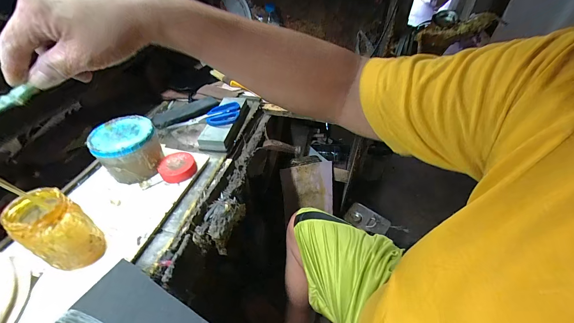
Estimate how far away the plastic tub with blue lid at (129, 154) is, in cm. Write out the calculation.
Endpoints: (113, 119), (142, 182)
Real size ≈ 13.4 cm
Apparent size = √((142 - 113)² + (182 - 119)²) = 69 px
Focal length ≈ 260 px
Distance = focal length · real size / apparent size = 260 · 13.4 / 69 = 50.5 cm
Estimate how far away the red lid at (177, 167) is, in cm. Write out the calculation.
Endpoints: (157, 167), (197, 167)
Real size ≈ 7.7 cm
Apparent size = 197 - 157 = 40 px
Distance = focal length · real size / apparent size = 260 · 7.7 / 40 = 50.0 cm
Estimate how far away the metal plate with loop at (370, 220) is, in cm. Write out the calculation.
Endpoints: (348, 209), (387, 231)
Real size ≈ 17.1 cm
Apparent size = √((387 - 348)² + (231 - 209)²) = 45 px
Distance = focal length · real size / apparent size = 260 · 17.1 / 45 = 98.8 cm
